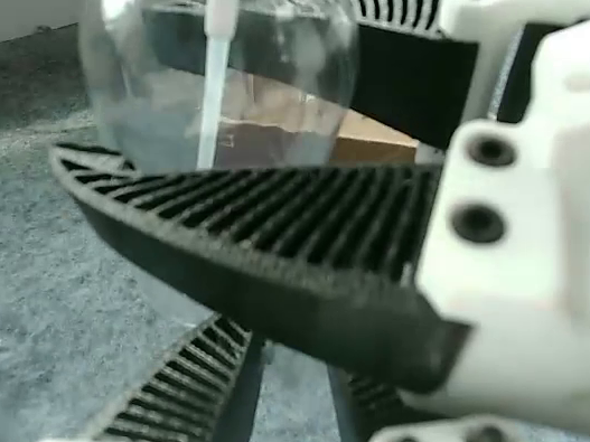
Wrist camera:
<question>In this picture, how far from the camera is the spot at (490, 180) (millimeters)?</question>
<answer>Depth: 67 mm.</answer>
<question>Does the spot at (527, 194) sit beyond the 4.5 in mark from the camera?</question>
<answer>No</answer>
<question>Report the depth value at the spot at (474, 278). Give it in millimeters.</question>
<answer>It's 60 mm away.</answer>
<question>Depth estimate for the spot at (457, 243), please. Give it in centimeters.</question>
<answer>6.3 cm, roughly.</answer>
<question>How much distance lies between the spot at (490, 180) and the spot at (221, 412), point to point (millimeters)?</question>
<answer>I'd say 60 mm.</answer>
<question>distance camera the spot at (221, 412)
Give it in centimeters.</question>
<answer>9.0 cm, roughly.</answer>
